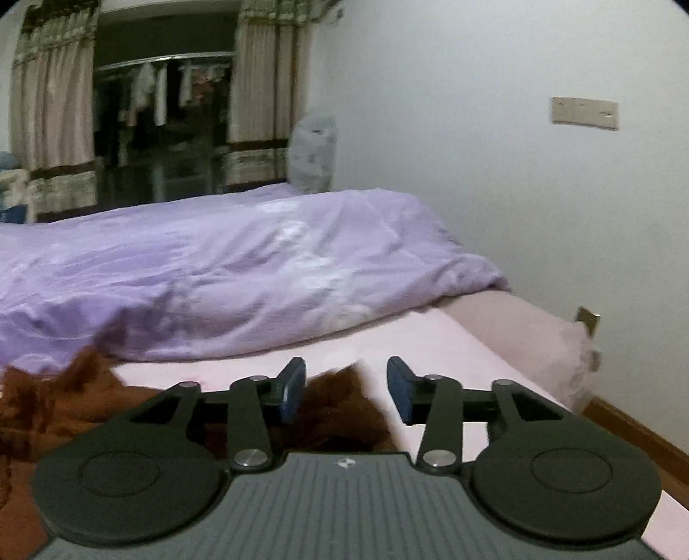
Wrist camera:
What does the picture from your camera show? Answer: A black and grey gripper is in front of a bed with a rumpled purple cover and some brown fabric, with patterned curtains and hanging clothes in the background.
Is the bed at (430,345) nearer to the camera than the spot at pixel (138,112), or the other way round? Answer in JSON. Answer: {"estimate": "bed at (430,345)"}
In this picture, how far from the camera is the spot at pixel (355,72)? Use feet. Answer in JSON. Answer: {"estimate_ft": 5.5}
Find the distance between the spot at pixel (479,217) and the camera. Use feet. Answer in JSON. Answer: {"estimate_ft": 3.8}
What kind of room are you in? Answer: I appear to be in a bedroom.
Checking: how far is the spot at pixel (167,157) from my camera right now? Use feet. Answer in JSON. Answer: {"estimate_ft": 8.4}
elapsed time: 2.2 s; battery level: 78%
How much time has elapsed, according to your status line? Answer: The elapsed time is 2.2 s.
